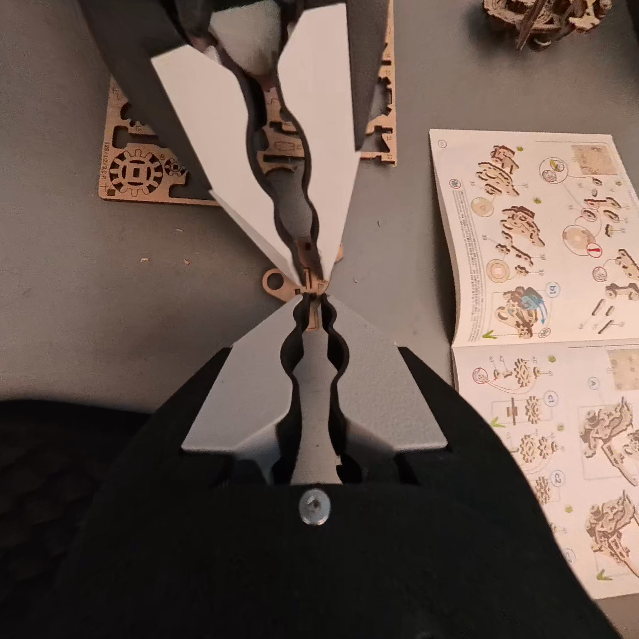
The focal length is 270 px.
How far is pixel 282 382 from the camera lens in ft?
0.27

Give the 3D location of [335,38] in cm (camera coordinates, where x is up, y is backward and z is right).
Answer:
(9.2, -8.8, 0.5)

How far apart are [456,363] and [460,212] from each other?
9.7 cm

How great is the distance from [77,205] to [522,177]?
28.5 centimetres

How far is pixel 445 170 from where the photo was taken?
0.595 feet

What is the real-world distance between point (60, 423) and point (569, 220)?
317mm

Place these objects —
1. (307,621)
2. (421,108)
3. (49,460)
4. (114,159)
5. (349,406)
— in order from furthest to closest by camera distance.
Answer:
(421,108) → (114,159) → (49,460) → (349,406) → (307,621)

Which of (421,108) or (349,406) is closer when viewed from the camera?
(349,406)

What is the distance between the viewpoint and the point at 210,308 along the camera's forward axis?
6.36 inches

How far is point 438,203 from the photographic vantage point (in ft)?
0.60

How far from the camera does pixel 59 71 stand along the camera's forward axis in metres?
0.17

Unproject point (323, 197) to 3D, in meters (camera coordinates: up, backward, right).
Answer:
(0.053, -0.117, 0.001)

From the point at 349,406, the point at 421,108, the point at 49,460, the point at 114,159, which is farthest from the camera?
the point at 421,108

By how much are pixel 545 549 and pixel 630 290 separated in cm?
20.9

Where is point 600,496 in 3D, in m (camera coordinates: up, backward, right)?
(-0.111, -0.170, 0.176)

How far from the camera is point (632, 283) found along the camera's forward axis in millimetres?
172

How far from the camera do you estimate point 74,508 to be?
0.13 metres

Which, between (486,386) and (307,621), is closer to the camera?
(307,621)

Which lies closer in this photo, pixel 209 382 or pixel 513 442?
pixel 209 382

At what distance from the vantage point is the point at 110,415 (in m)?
0.14

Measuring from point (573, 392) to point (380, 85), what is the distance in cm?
24.3

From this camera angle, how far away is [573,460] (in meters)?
0.17

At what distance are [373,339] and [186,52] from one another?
0.369 ft
